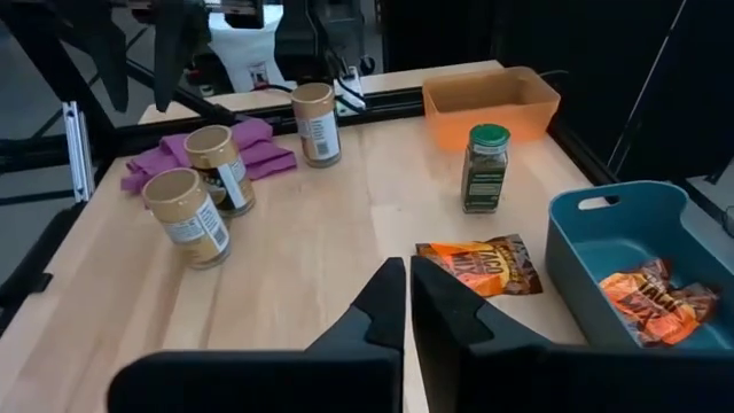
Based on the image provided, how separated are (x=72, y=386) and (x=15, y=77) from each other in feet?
11.26

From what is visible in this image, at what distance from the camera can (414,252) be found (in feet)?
1.43

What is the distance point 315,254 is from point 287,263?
3.5 centimetres

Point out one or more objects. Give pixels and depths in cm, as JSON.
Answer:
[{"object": "packet", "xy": [648, 301], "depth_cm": 34.8}]

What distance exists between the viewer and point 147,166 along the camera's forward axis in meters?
0.55

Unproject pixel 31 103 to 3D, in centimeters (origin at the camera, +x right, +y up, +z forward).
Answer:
(-212.4, 65.6, 230.2)

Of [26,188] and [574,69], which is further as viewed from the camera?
[574,69]

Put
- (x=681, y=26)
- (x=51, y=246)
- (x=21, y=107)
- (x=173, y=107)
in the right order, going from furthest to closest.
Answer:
(x=21, y=107)
(x=681, y=26)
(x=173, y=107)
(x=51, y=246)

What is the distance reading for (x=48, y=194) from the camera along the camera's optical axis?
0.59 metres

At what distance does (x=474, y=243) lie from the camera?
16.88 inches

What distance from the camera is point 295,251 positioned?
1.476 feet

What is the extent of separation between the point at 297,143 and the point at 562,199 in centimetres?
41.6

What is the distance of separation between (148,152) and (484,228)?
53.5 centimetres

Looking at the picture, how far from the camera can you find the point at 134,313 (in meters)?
0.40

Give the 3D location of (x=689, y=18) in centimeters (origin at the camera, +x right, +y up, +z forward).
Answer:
(102.4, 60.5, 117.2)

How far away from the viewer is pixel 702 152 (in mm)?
1568

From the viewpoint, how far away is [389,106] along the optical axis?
66.3 centimetres

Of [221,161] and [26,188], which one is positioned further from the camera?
[26,188]
